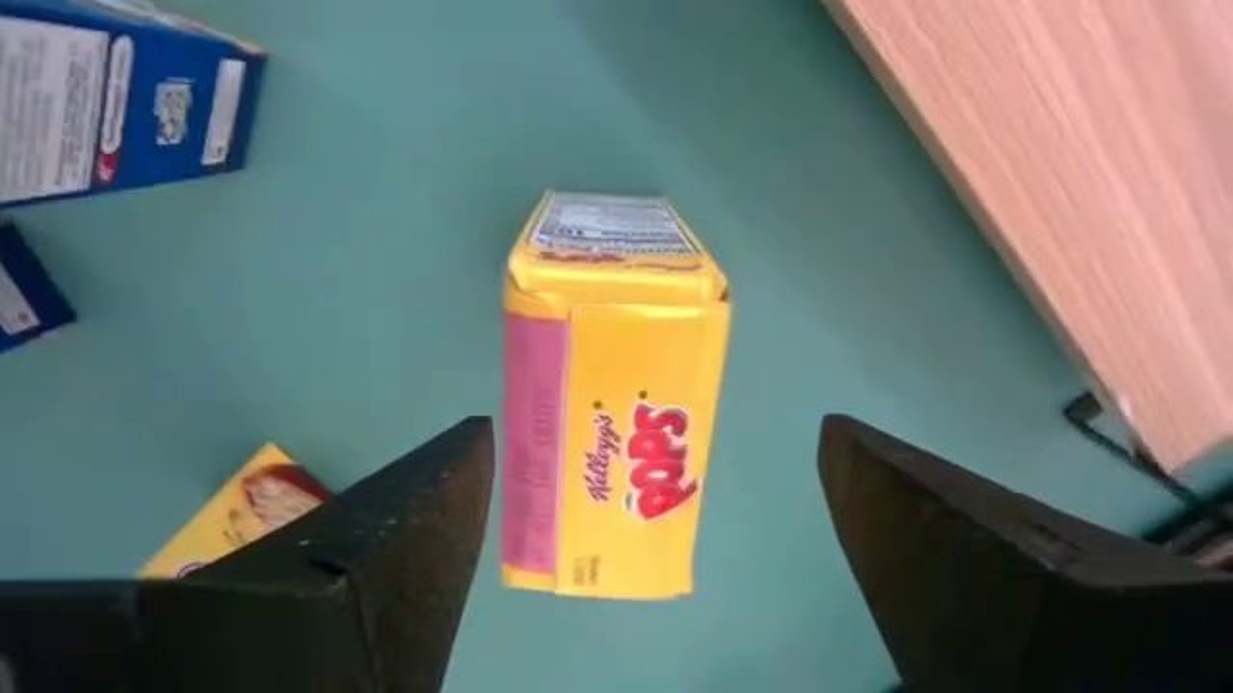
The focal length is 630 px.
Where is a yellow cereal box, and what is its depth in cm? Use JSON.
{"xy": [619, 310], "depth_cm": 11.0}
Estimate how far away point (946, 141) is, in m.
0.179
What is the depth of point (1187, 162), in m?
0.180
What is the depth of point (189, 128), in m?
0.180
